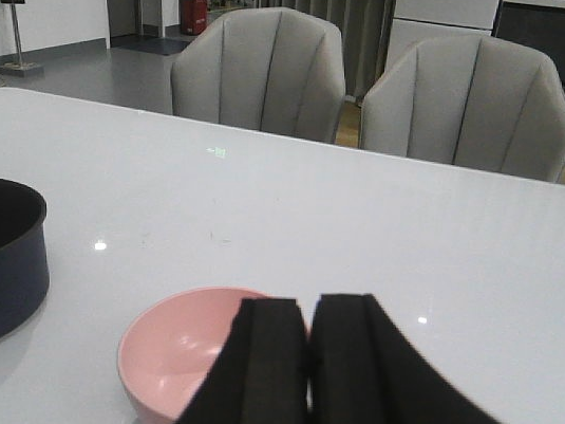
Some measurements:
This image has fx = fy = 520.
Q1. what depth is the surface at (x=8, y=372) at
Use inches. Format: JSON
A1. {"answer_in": 16.1}

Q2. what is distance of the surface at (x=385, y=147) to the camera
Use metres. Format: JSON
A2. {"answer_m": 1.254}

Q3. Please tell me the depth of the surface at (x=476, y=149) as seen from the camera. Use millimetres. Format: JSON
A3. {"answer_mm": 1245}

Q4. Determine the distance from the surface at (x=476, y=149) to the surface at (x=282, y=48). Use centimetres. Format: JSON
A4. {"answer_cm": 56.9}

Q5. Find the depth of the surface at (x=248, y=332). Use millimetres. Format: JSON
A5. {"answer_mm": 99}

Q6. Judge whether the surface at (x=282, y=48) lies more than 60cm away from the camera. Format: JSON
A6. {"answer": true}

